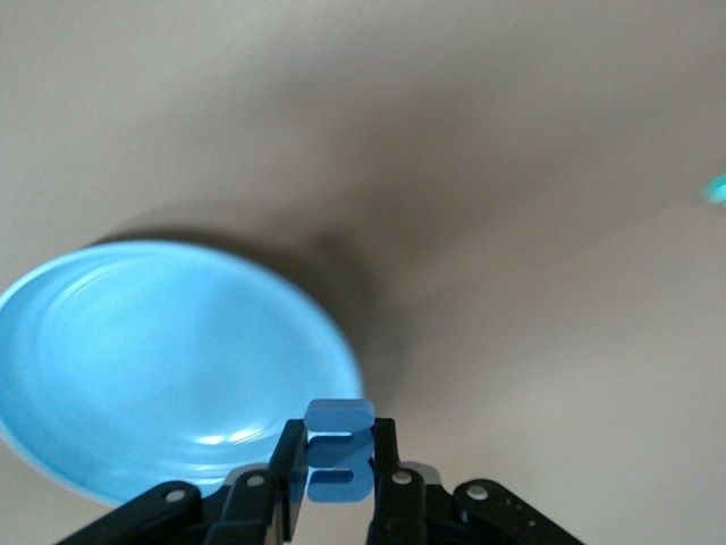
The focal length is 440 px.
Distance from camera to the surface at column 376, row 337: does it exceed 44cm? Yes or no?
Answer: No
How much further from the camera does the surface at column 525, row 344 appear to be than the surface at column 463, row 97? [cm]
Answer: 7.0
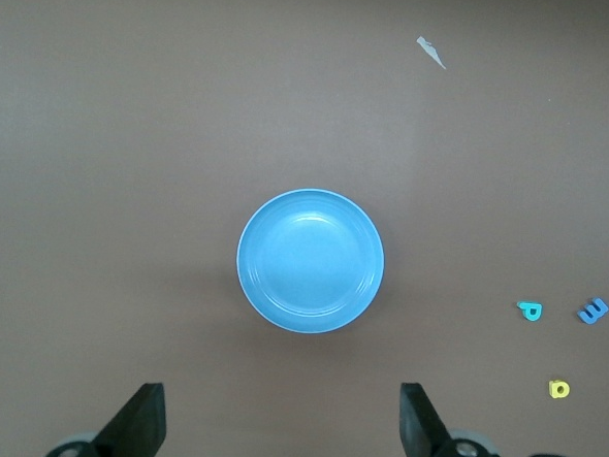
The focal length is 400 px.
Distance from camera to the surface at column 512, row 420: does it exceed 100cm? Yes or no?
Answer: No
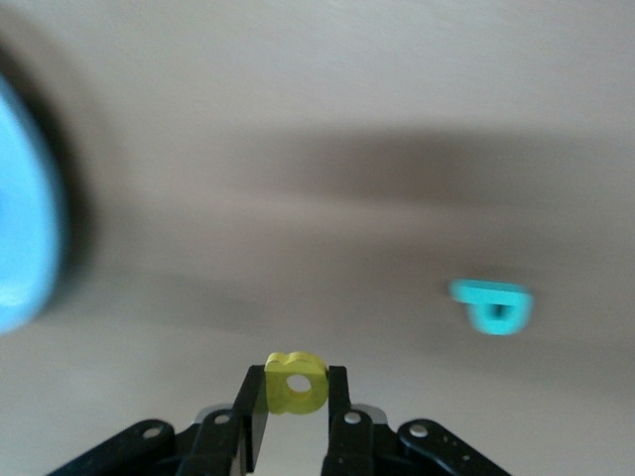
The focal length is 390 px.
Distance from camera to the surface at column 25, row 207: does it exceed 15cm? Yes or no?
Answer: Yes
